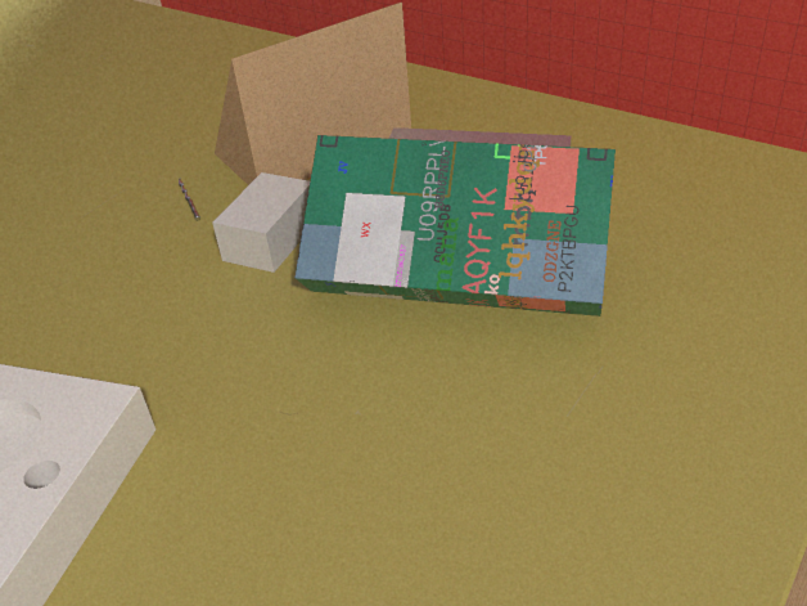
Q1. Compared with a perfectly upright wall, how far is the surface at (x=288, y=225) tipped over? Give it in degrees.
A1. 0

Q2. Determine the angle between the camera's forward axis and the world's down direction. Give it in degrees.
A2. 50

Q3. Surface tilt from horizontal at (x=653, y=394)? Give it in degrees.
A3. 0

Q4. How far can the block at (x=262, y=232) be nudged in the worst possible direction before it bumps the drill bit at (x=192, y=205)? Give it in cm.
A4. 4.0

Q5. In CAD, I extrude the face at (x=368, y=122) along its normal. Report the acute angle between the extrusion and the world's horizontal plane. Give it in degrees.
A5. 0

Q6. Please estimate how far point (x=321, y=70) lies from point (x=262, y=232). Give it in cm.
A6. 13.6

